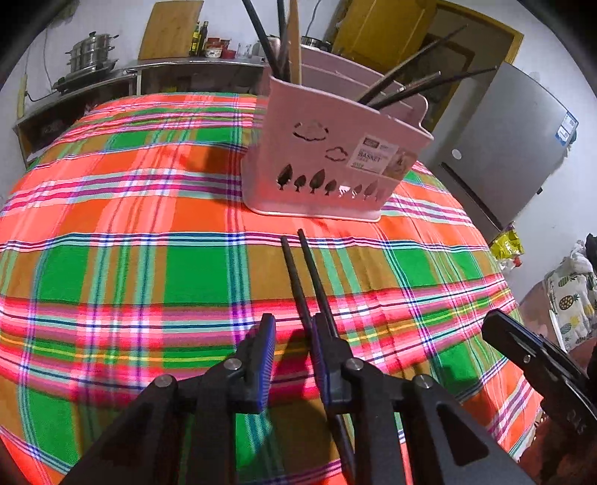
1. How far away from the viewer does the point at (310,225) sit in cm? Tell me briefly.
Approximately 19.9cm.
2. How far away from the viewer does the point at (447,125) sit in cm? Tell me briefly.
Approximately 203.7cm.
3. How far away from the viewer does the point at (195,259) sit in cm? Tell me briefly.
Approximately 14.6cm.
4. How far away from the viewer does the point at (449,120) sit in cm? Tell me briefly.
Approximately 198.6cm.
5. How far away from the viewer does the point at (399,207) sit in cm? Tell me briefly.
Approximately 26.6cm.
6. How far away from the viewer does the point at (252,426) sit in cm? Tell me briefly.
Approximately 9.8cm.
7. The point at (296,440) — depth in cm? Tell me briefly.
The camera is 9.7cm from the point at (296,440).
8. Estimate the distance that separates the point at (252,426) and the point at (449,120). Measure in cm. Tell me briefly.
About 328.3cm apart.
